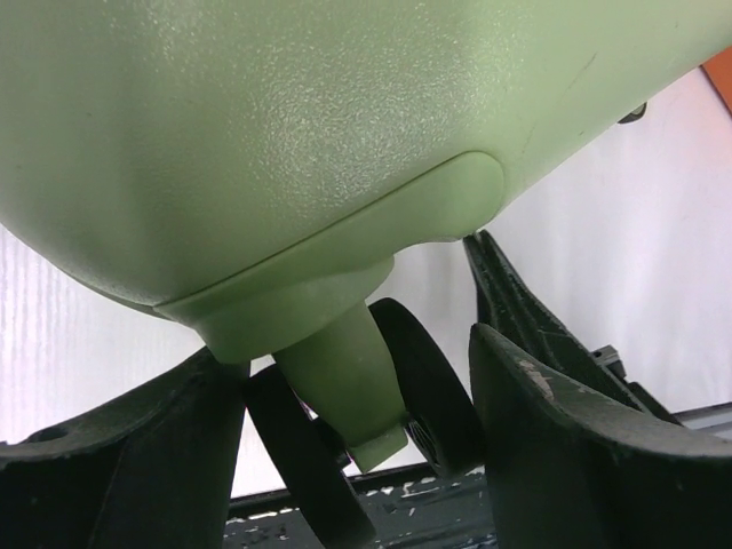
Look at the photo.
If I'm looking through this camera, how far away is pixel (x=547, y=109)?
8.7 centimeters

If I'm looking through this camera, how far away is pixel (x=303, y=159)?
7.1 centimeters

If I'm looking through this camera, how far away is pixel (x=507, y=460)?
10.8 centimeters

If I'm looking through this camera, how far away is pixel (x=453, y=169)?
8.2 centimeters

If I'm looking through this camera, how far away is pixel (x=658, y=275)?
46.5 centimeters

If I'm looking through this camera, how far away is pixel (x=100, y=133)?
6.4 centimeters

